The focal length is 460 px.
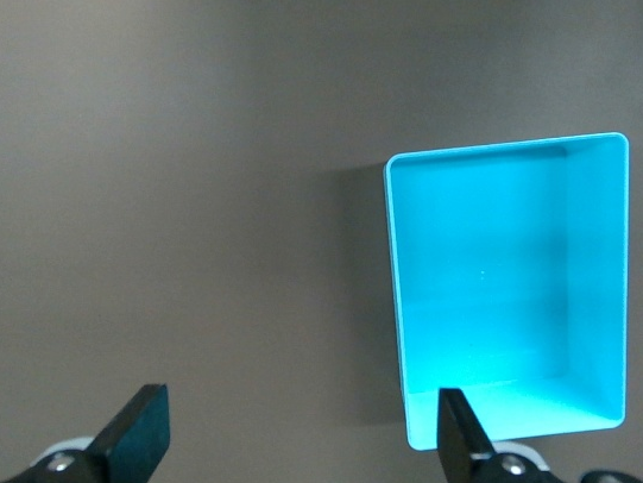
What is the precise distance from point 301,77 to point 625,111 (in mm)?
375

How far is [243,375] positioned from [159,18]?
421mm

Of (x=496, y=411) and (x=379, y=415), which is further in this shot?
(x=379, y=415)

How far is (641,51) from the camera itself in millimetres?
498

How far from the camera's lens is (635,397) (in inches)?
22.50

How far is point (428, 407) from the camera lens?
1.794ft

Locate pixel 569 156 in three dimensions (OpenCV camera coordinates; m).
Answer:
(0.290, -0.099, 0.521)

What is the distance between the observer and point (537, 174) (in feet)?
1.728

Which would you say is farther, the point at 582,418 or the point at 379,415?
the point at 379,415

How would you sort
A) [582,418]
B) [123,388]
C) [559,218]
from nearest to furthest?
[582,418]
[559,218]
[123,388]

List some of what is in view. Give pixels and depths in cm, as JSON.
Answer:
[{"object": "box", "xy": [508, 289], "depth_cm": 55.3}]

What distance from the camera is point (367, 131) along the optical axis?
51.7 cm

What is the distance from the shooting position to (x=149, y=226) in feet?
1.773

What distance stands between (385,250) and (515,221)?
0.519ft

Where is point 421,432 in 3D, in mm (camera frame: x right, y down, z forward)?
(109, 208, 500)

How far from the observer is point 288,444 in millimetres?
587

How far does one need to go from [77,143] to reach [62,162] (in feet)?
0.095

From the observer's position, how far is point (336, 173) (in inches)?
20.69
